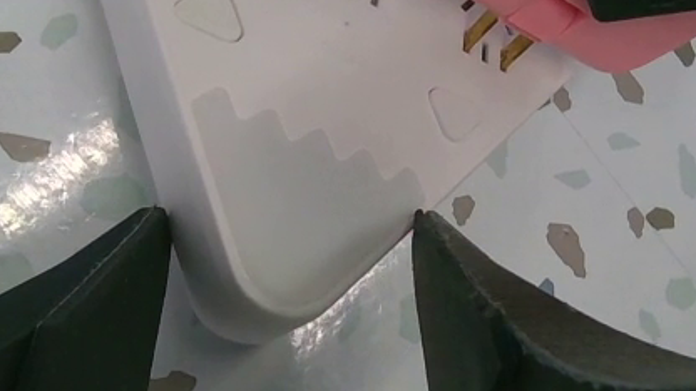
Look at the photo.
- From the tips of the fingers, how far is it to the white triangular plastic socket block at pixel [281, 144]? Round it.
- 0.02 meters
